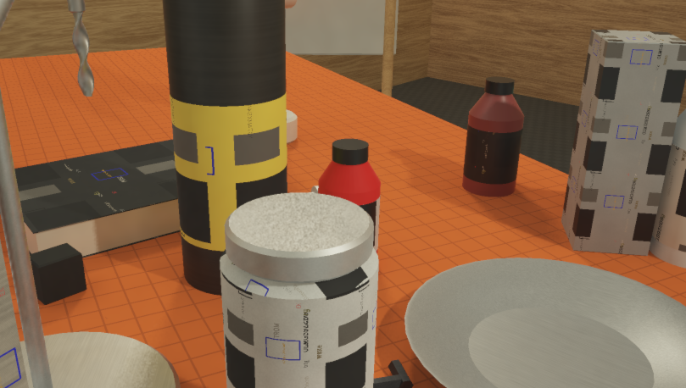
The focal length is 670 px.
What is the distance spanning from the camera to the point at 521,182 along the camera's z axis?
30.68 inches

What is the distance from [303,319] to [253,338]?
26mm

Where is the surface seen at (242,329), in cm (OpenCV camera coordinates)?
(-4.5, 6.0, 29.8)

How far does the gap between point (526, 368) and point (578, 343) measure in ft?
0.177

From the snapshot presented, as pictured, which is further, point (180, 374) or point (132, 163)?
point (132, 163)

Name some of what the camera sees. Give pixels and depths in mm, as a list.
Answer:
- box [623, 139]: 577 mm
- jar [299, 296]: 282 mm
- block [58, 273]: 516 mm

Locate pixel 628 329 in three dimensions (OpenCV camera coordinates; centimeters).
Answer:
(20.8, 9.8, 49.4)

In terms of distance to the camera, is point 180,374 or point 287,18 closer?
point 180,374

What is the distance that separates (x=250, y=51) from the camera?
468mm

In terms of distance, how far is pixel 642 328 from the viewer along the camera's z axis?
49.1cm

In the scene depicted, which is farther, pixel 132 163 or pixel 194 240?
pixel 132 163

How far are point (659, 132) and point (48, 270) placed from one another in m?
0.506

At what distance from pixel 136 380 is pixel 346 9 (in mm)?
1442

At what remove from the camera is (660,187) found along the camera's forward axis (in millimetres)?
589

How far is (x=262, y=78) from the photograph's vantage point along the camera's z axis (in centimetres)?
48.1

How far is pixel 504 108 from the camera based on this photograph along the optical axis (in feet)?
2.321

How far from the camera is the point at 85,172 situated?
26.98 inches

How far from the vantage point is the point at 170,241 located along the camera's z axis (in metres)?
0.623
